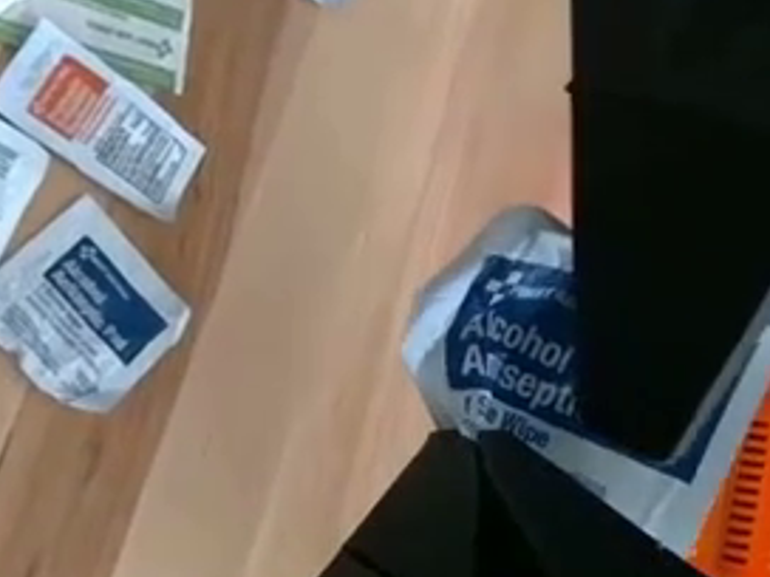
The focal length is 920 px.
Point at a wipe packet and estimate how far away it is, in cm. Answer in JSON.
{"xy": [80, 312], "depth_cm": 26.8}
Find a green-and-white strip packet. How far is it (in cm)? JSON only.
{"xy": [117, 9], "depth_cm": 27.9}
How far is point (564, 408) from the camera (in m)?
0.103
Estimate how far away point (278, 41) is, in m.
0.317
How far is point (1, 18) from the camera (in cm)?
25.5
